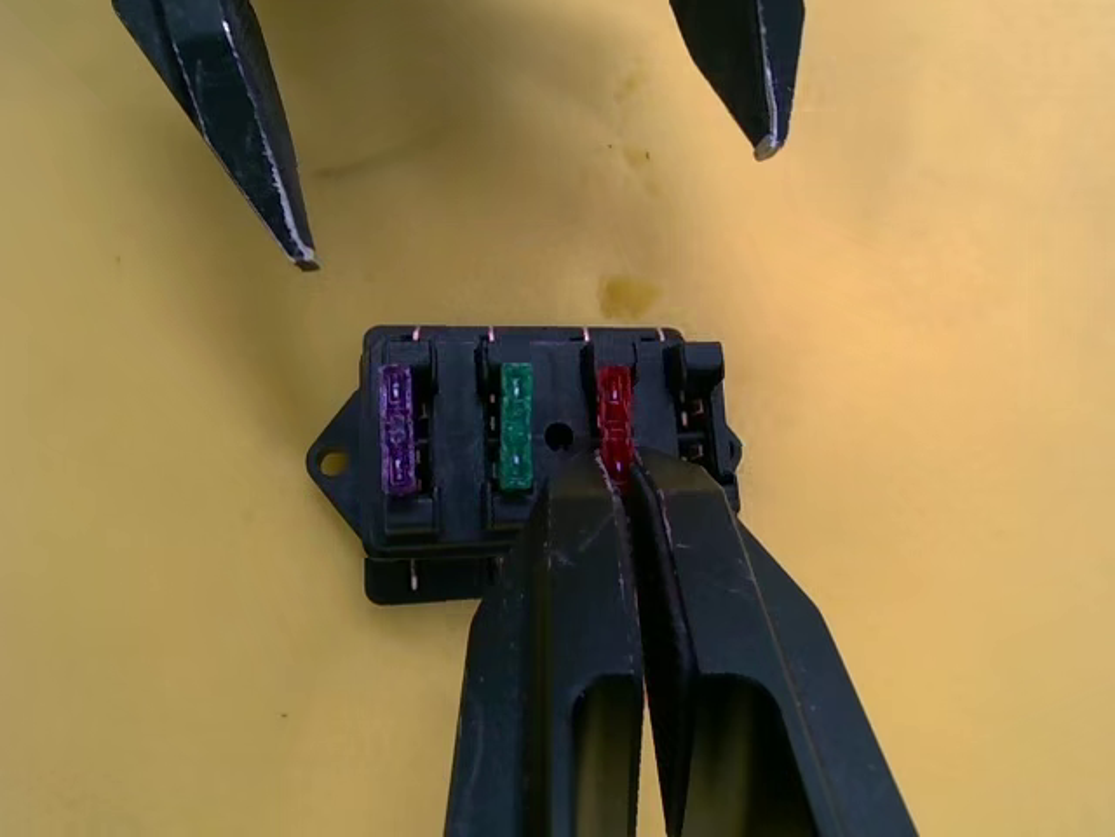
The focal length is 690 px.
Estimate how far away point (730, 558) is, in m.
0.069
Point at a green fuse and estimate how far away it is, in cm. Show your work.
Location: (518, 426)
Edges: (514, 363), (514, 490)
Size in the image = 490 - 363 = 127 px
Physical size ≈ 2.2 cm
Depth = focal length * physical size / size in the image = 690 * 2.2 / 127 = 12.0 cm
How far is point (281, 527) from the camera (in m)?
0.128
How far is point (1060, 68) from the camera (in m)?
0.186
